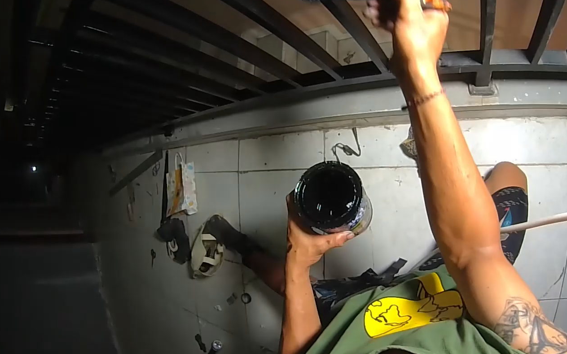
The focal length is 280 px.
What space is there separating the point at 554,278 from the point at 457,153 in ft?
2.33

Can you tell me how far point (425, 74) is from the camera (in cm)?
23.3

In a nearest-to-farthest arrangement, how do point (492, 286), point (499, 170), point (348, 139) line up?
1. point (492, 286)
2. point (499, 170)
3. point (348, 139)

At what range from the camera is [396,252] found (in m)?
0.77

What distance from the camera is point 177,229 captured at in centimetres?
140.9

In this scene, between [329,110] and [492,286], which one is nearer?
[492,286]

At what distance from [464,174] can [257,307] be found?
1.09 metres

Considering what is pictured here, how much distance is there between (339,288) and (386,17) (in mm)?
597

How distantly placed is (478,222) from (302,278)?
27.5cm

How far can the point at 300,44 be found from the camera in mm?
452

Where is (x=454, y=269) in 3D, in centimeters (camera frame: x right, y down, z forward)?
(20.0, 11.3, 27.0)

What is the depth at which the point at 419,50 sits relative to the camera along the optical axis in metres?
0.22

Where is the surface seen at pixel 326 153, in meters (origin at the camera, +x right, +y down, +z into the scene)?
(0.143, -0.079, 0.917)

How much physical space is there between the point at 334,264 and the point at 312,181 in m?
0.58

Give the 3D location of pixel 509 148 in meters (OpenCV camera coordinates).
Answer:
(0.608, -0.078, 0.565)

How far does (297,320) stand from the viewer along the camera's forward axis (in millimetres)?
396

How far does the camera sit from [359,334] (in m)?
0.29

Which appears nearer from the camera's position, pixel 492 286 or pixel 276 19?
pixel 492 286

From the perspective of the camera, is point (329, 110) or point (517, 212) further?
point (329, 110)

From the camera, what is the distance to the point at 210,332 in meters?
1.34

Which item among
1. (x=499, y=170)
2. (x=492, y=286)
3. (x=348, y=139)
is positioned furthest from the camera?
(x=348, y=139)

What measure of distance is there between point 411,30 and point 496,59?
1.098 feet

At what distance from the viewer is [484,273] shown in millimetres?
211
